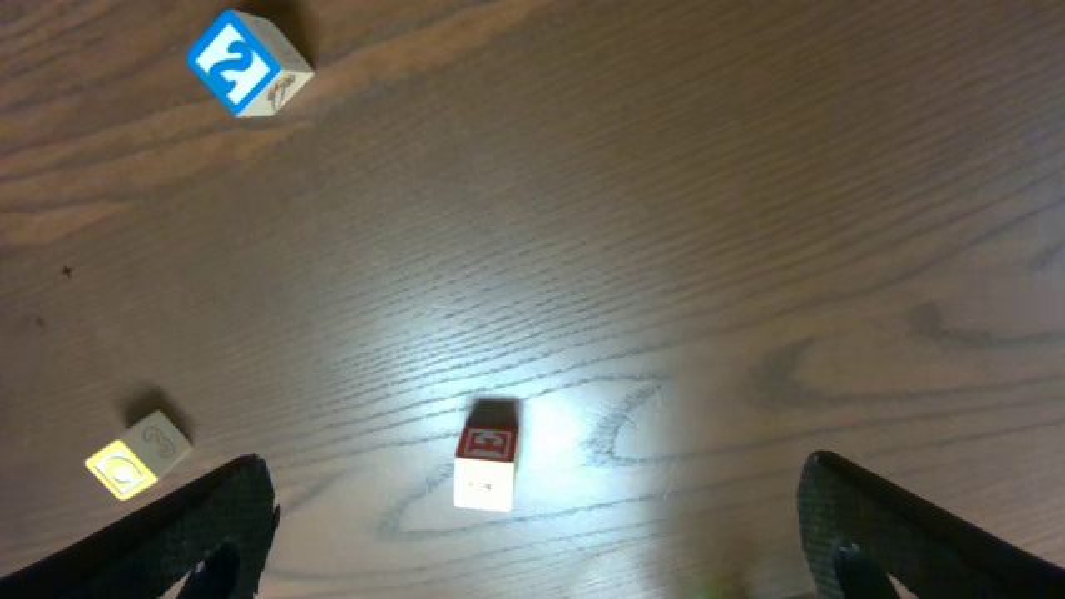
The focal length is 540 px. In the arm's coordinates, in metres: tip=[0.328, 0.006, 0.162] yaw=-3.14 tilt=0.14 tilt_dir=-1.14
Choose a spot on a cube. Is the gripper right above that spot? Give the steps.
Cube: at (486, 455)
Going straight down, the gripper lands at: (550, 261)
Gap right in the picture ≈ -0.029 m
Gap up in the picture ≈ -0.095 m
Picture right, in the arm's axes = (cos(yaw), sin(yaw)) = (cos(-3.14), sin(-3.14)) = (-1.000, -0.002)
Picture up, in the arm's axes = (-sin(yaw), cos(yaw)) = (0.002, -1.000)
Move = gap right × picture right + gap up × picture up = -0.029 × (-1.000, -0.002) + (-0.095) × (0.002, -1.000) = (0.029, 0.095) m
New position = tip + move = (0.328, 0.006) + (0.029, 0.095) = (0.357, 0.101) m
Length of the move = √(0.029² + 0.095²) = 0.099 m
Lined up (within 0.02 m)? 0.099 ≥ 0.02, so no
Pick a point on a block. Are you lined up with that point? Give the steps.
Block: at (245, 60)
Going straight down, the gripper lands at: (550, 261)
Gap right in the picture ≈ -0.120 m
Gap up in the picture ≈ 0.087 m
Picture right, in the arm's axes = (cos(yaw), sin(yaw)) = (cos(-3.14), sin(-3.14)) = (-1.000, -0.002)
Picture up, in the arm's axes = (-sin(yaw), cos(yaw)) = (0.002, -1.000)
Move = gap right × picture right + gap up × picture up = -0.120 × (-1.000, -0.002) + 0.087 × (0.002, -1.000) = (0.120, -0.087) m
New position = tip + move = (0.328, 0.006) + (0.120, -0.087) = (0.448, -0.081) m
Length of the move = √(0.120² + (-0.087)²) = 0.148 m
Lined up (within 0.02 m)? 0.148 ≥ 0.02, so no
